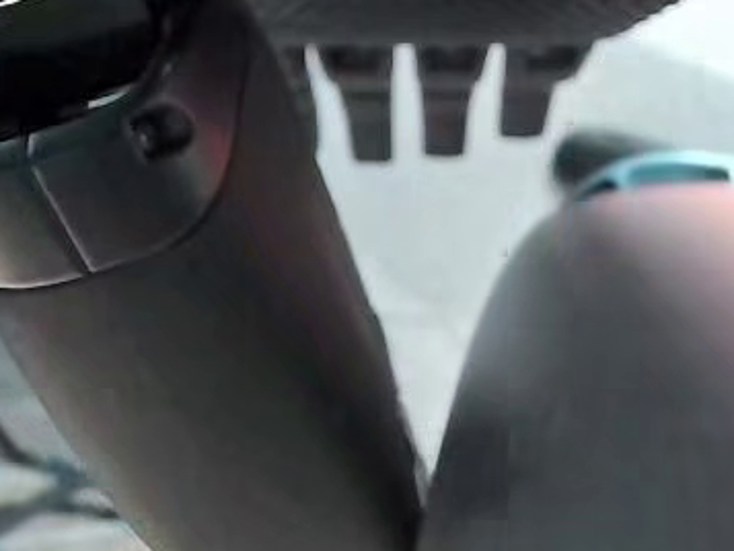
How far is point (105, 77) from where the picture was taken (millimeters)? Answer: Estimated at 60 mm.
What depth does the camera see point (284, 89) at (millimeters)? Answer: Roughly 63 mm from the viewpoint.
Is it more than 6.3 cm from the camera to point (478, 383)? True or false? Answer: True.
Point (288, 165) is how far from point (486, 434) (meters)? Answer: 0.048 m or so.
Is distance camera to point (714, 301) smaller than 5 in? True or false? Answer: True.
